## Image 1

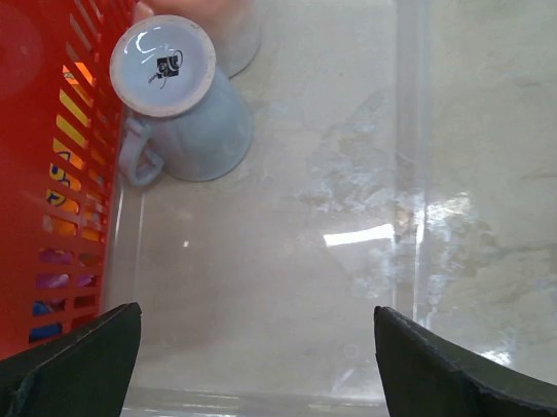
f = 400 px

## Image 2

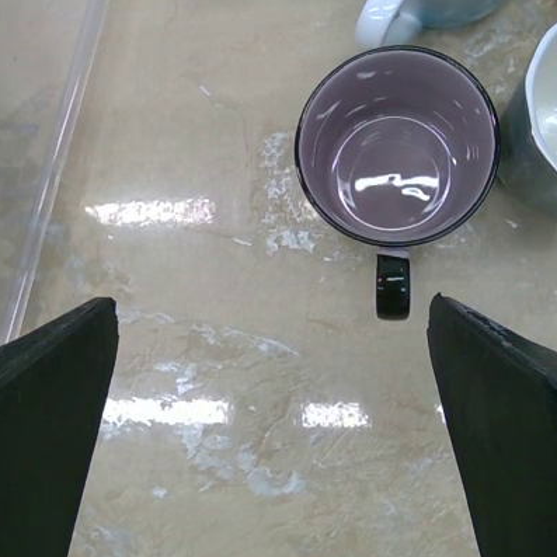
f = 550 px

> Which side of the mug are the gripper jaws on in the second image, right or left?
left
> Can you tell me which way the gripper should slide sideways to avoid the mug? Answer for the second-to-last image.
right
